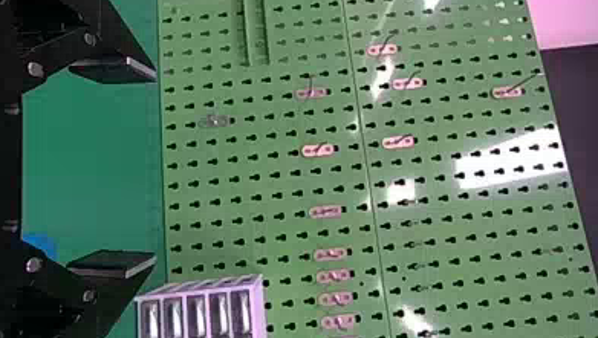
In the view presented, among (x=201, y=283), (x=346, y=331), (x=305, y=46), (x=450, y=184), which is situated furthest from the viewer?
(x=305, y=46)

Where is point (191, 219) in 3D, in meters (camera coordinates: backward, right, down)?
(-0.788, -0.256, 0.121)

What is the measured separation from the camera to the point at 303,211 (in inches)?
31.60

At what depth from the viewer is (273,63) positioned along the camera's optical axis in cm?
85.2

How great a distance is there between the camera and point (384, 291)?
2.501ft

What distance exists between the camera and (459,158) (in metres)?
0.821

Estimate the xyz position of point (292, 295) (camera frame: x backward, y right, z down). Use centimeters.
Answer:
(-76.1, -1.4, 29.2)

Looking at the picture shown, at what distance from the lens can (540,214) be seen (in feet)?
2.593

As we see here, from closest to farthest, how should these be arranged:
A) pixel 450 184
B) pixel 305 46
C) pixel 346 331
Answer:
pixel 346 331, pixel 450 184, pixel 305 46

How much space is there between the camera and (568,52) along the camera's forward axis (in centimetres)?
98.4

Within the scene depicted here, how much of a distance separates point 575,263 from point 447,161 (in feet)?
1.229

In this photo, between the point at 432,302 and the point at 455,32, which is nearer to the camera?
the point at 432,302

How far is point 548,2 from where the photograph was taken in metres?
1.034

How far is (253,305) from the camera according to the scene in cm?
61.6

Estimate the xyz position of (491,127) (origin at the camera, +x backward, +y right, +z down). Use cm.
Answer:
(-82.5, 48.3, -10.4)

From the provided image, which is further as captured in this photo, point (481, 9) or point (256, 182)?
point (481, 9)

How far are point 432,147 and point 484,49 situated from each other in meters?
0.308

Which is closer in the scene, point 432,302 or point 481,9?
point 432,302

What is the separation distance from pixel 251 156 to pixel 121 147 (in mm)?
301

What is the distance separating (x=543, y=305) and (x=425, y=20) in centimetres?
75.3

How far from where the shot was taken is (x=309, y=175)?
31.71 inches

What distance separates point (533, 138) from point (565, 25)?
1.545 feet

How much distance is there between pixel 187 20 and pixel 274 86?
1.022ft
